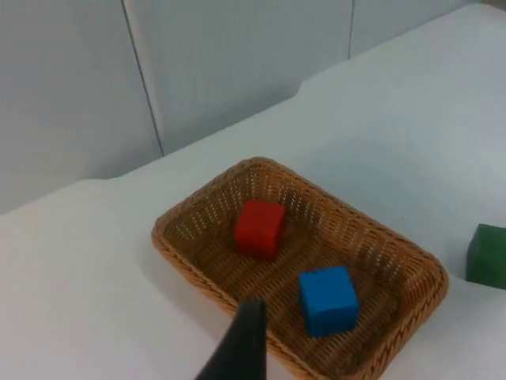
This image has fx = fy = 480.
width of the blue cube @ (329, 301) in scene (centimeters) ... 5.4
